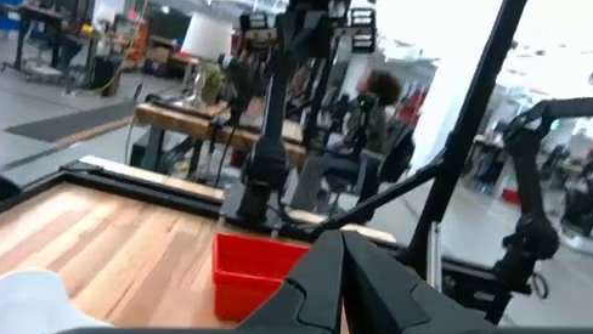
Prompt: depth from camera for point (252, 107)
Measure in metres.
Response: 1.99

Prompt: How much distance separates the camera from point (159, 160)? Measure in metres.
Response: 2.03

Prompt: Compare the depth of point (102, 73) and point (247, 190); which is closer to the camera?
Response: point (247, 190)

